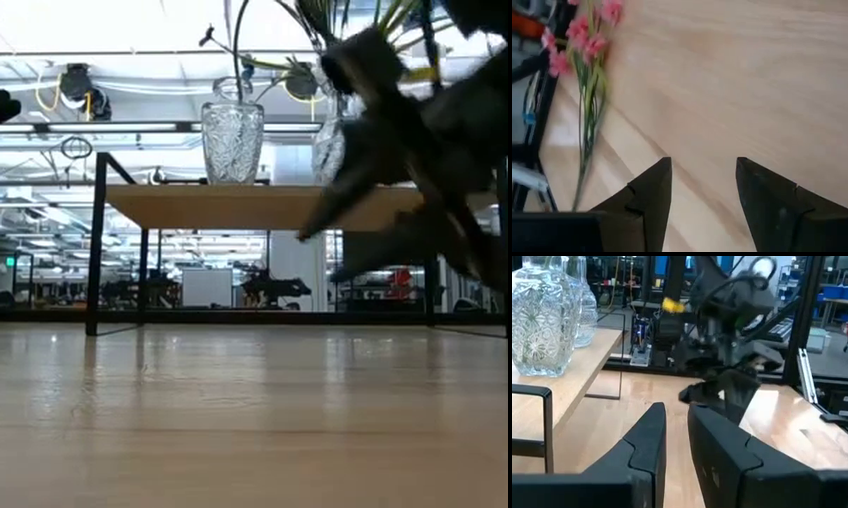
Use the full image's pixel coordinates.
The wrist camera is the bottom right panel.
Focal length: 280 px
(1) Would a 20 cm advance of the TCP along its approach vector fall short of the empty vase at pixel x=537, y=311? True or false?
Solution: false
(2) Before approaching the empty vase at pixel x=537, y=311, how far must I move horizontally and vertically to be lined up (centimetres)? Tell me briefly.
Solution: 11.0 cm to the left and 1.3 cm up should do it.
